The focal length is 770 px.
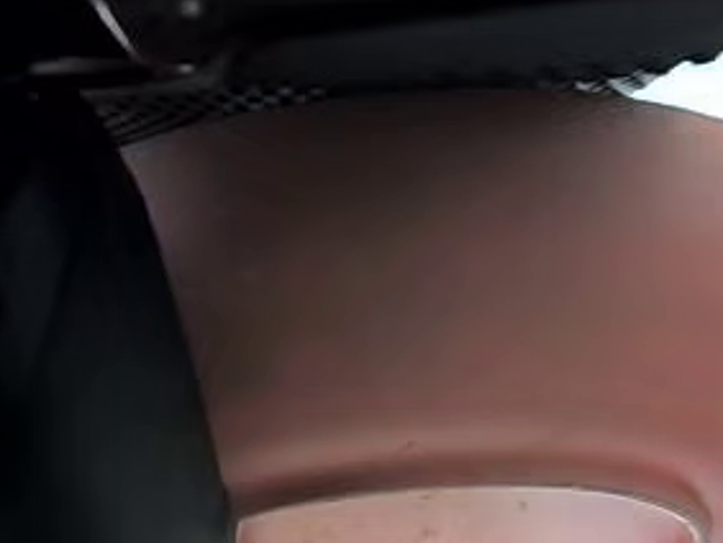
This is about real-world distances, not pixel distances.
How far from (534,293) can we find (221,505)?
0.123 ft

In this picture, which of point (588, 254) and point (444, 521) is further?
point (444, 521)

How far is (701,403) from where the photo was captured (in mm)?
88

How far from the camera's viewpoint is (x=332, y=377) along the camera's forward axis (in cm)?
7.5

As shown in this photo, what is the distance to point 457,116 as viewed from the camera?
7.7 cm

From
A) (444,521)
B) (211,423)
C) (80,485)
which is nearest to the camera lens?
(80,485)

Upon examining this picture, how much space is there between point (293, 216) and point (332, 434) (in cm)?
2.2

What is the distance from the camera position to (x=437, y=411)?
0.077m

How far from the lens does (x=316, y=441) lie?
0.076 metres

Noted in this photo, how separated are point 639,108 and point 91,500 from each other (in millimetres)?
63

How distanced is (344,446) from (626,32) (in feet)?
0.146

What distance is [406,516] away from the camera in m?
0.117

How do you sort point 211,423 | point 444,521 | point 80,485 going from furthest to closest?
point 444,521 > point 211,423 > point 80,485

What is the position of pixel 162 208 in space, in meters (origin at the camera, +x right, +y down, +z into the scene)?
(-0.019, -0.006, 0.073)

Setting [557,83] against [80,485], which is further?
[557,83]

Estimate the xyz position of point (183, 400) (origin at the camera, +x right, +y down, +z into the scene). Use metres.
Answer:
(-0.016, 0.011, 0.065)

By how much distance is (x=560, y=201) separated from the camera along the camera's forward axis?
0.079 m

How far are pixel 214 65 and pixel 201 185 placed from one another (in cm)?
1.6

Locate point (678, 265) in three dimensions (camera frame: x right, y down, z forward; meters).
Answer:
(0.033, 0.000, 0.082)

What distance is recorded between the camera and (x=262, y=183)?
75 millimetres

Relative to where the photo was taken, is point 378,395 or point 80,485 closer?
point 80,485

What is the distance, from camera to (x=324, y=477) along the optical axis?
0.078m

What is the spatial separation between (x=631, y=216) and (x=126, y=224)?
0.050m
